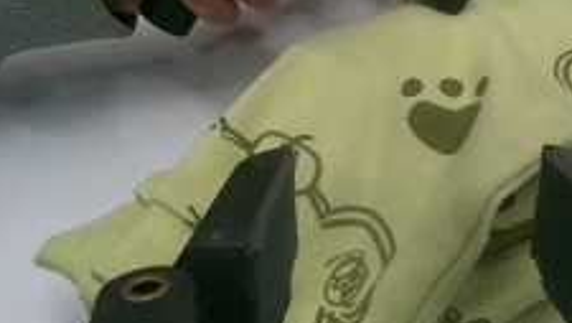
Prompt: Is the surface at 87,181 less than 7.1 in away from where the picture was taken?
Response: no

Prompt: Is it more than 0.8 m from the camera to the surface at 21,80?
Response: no

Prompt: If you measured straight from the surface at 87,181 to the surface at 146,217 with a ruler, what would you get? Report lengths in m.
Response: ~0.069 m

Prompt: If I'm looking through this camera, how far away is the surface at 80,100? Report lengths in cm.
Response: ~28.7 cm

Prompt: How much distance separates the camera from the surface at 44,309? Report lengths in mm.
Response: ~207 mm

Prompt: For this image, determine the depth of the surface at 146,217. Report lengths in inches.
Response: ~7.4 in

